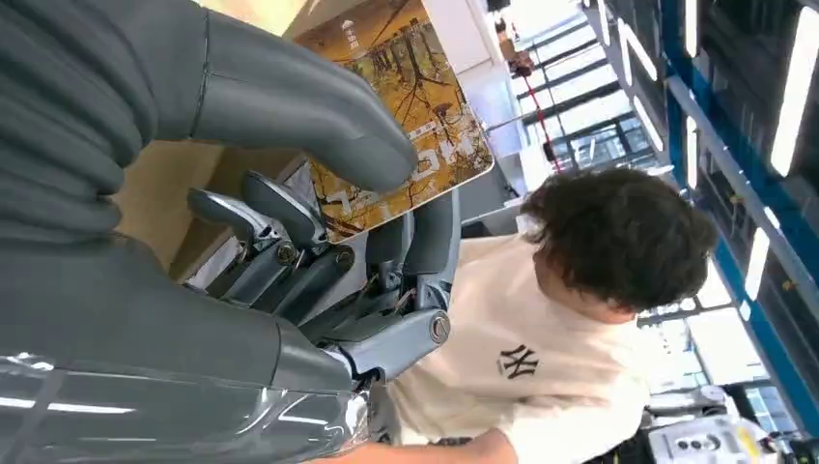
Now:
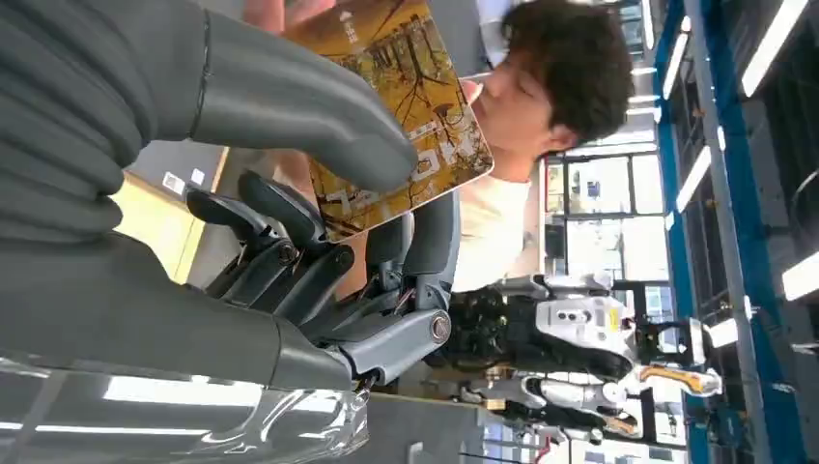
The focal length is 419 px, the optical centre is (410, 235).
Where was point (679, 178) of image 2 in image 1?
[739, 265]
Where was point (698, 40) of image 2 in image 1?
[708, 134]
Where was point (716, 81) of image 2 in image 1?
[743, 166]
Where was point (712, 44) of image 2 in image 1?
[724, 135]
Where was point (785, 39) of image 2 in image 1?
[800, 120]
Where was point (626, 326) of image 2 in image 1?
[767, 448]
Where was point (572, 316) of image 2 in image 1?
[696, 444]
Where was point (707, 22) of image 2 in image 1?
[711, 118]
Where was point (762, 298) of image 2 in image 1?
out of view
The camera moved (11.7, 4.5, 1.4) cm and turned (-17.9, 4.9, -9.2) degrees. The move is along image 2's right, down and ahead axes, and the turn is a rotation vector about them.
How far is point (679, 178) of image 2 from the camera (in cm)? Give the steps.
Same point in image 1: (739, 265)
Lens distortion: small
Without the rotation = (739, 265) rotated by (17.9, -4.9, 9.2) degrees = (689, 182)
Disparity in x = 689 − 679 = 10 px
Pixels from centre = 689 − 410 = 279 px
Depth = (focal length × move right − pixels from centre × move ahead) ÷ disparity = (419 × 11.7 − 279 × 1.4) ÷ 10 = (4902.3 − 390.6) ÷ 10 = 4511.7 ÷ 10 = 451.2 cm
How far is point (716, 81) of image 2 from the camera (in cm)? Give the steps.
Same point in image 1: (743, 166)
Lens distortion: small
Without the rotation = (743, 166) rotated by (17.9, -4.9, 9.2) degrees = (729, 85)
Disparity in x = 729 − 716 = 13 px
Pixels from centre = 729 − 410 = 319 px
Depth = (focal length × move right − pixels from centre × move ahead) ÷ disparity = (419 × 11.7 − 319 × 1.4) ÷ 13 = (4902.3 − 446.6) ÷ 13 = 4455.7 ÷ 13 = 342.7 cm
